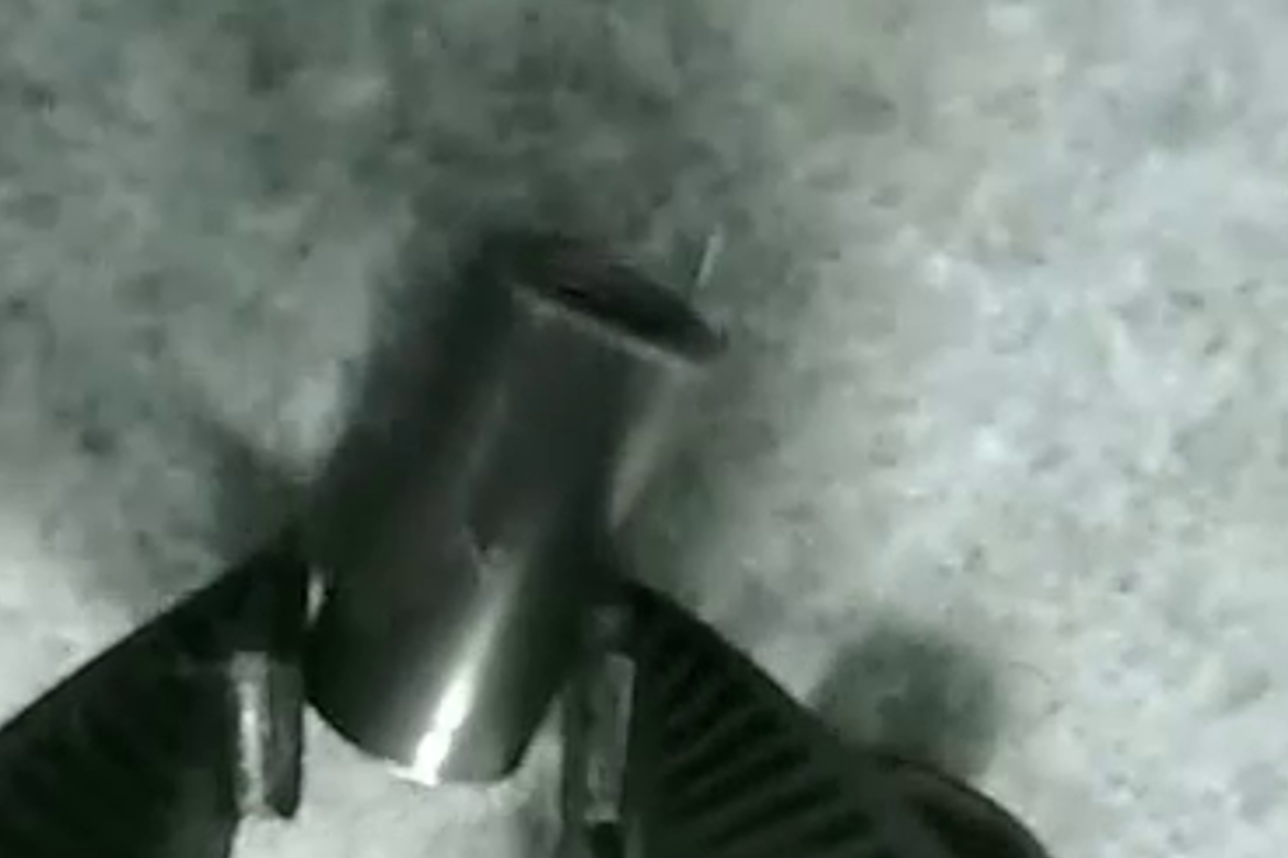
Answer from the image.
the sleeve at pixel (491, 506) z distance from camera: 11 centimetres
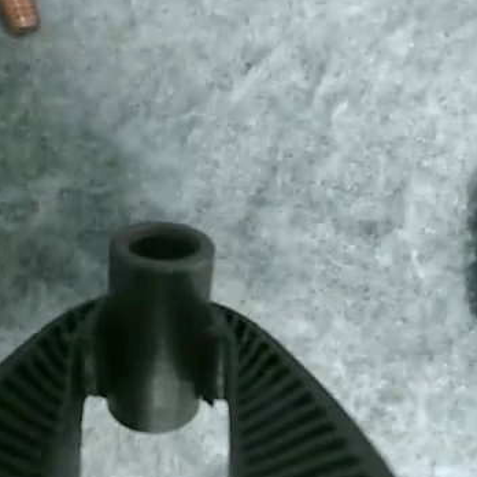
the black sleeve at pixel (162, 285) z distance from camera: 10 centimetres
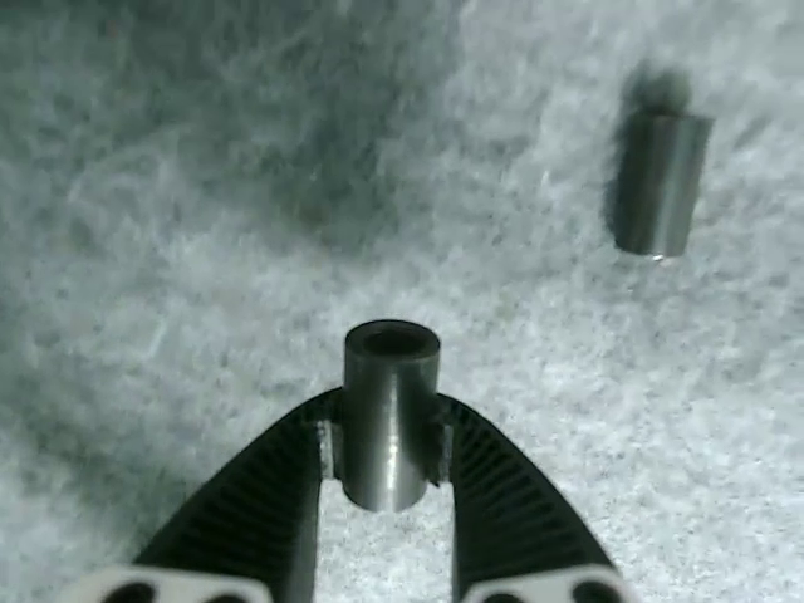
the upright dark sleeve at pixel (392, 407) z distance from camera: 10 centimetres
